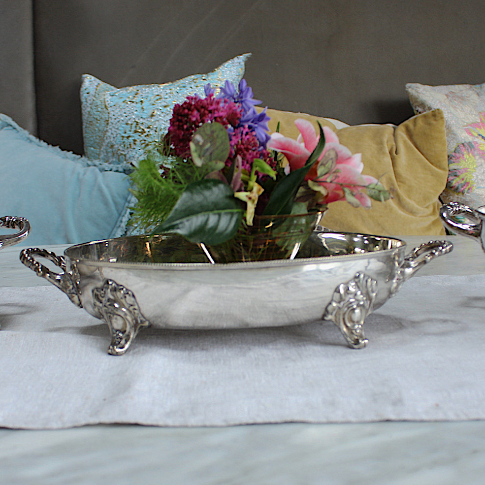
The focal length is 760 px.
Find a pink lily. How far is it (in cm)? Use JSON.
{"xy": [334, 157], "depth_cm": 65.5}
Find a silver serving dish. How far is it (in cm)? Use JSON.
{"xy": [233, 287], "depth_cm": 63.9}
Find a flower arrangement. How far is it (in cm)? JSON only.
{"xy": [241, 174], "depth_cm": 64.8}
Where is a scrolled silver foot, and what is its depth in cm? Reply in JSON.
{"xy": [119, 315], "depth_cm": 66.8}
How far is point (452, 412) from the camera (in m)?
0.551
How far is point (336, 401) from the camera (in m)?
0.566
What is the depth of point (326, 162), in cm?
65.4
